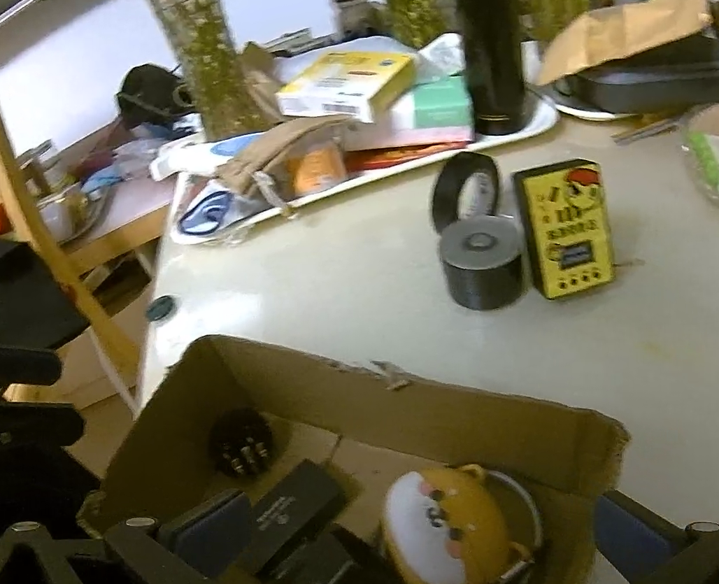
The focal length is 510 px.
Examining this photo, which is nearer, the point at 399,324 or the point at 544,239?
the point at 544,239

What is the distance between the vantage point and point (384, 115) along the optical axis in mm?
511

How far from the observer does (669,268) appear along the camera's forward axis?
34.4cm

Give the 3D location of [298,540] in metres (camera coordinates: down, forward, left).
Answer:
(0.129, 0.253, 0.035)

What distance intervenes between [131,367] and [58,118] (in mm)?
680

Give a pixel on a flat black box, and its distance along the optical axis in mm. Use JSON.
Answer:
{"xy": [292, 515], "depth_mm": 259}

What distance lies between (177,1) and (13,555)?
0.615 meters

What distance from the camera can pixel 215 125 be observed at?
2.049 ft

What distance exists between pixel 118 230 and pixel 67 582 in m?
0.884

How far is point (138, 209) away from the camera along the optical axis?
863mm

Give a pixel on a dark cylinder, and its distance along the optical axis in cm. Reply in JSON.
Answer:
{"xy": [485, 264], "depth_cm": 33.6}

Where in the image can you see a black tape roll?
(467,190)

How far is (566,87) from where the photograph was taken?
56.6 centimetres

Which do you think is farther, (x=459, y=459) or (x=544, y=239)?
(x=544, y=239)

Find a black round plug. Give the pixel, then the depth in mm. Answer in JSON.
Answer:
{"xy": [243, 445], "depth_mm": 294}

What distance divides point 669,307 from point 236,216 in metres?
0.378

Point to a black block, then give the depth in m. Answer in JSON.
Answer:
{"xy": [320, 575], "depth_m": 0.207}

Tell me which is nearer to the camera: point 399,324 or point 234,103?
point 399,324

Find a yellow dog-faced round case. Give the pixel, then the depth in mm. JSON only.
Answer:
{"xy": [446, 533], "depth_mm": 202}

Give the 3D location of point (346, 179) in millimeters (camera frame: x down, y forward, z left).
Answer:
(-111, 511, 14)

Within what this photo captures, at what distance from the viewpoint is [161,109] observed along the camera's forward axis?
813 millimetres

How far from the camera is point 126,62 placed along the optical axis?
100.6cm

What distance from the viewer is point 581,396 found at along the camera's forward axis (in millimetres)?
289
